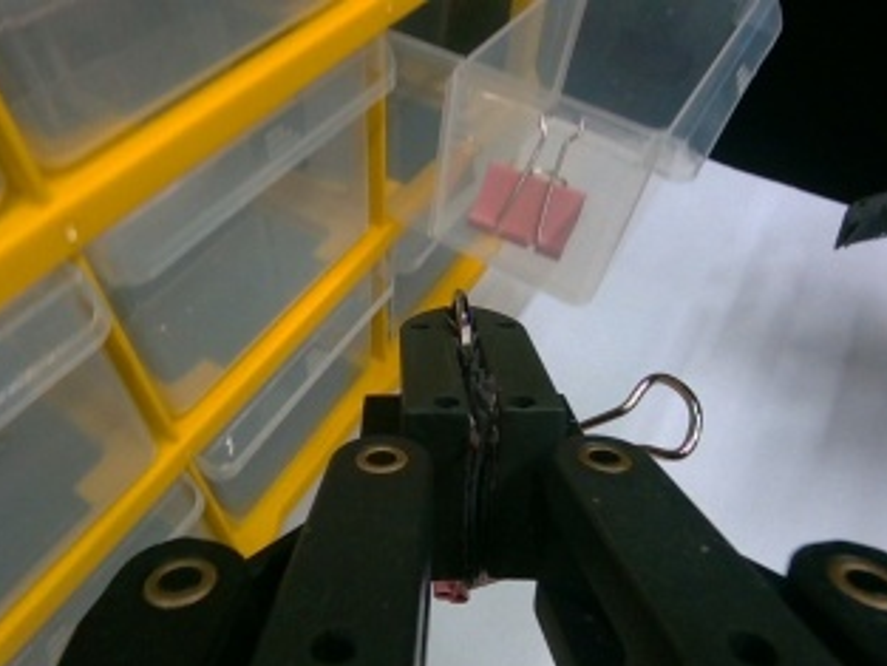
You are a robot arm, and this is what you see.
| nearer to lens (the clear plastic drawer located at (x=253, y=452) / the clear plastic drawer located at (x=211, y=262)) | the clear plastic drawer located at (x=211, y=262) |
